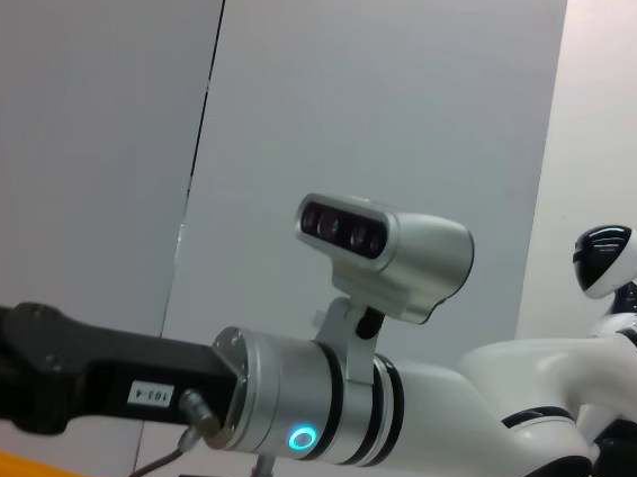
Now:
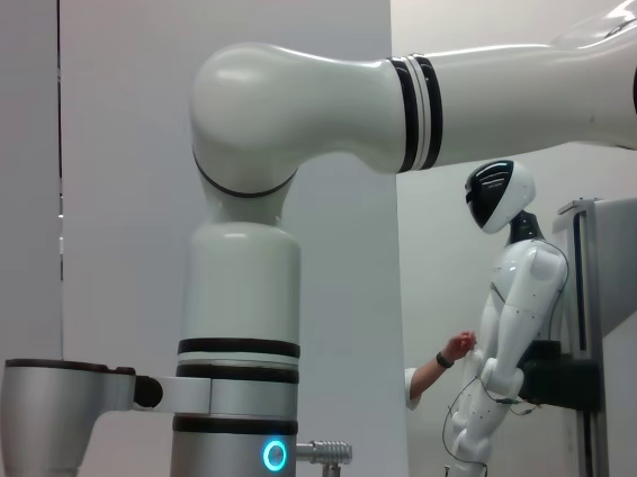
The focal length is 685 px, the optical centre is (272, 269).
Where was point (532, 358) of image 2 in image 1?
[611, 436]
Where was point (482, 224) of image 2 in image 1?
[585, 287]
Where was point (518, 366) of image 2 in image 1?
[595, 441]
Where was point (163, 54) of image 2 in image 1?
[316, 65]
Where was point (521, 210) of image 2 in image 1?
[630, 282]
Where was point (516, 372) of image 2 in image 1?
[593, 446]
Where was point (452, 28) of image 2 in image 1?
[590, 81]
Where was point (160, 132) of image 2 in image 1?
[297, 140]
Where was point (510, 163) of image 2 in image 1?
[627, 230]
